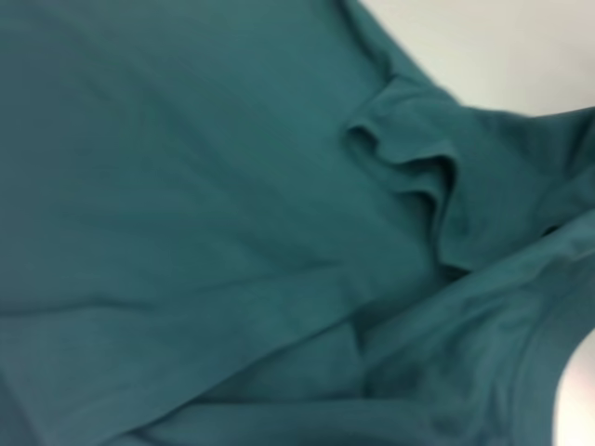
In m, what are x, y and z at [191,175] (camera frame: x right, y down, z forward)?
(-0.065, -0.033, 0.364)

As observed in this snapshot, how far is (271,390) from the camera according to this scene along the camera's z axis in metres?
0.297

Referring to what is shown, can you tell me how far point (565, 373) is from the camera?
348 mm

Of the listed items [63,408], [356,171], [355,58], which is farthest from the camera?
[355,58]

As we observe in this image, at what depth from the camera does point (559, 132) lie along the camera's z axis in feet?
1.456

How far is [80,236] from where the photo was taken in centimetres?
32.2

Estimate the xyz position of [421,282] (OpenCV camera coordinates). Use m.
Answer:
(0.082, 0.035, 0.358)

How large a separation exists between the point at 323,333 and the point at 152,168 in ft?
0.493

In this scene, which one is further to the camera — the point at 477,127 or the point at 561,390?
the point at 477,127

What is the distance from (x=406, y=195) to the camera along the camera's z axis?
39.6 centimetres

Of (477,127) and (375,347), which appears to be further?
(477,127)

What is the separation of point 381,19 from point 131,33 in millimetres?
220

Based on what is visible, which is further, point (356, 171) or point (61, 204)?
point (356, 171)

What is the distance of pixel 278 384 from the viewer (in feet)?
0.980

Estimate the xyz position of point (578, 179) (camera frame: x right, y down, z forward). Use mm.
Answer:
(205, -34, 408)

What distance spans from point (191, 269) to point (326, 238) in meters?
0.089

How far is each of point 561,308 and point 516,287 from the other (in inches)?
1.34

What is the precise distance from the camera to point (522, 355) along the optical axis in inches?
13.55

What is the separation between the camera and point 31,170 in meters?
0.346

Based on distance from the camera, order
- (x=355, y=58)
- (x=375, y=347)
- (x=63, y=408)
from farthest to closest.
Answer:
1. (x=355, y=58)
2. (x=375, y=347)
3. (x=63, y=408)

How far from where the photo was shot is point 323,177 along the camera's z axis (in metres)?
0.388

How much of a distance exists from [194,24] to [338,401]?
0.310 meters

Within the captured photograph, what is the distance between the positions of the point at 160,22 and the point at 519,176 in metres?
0.298
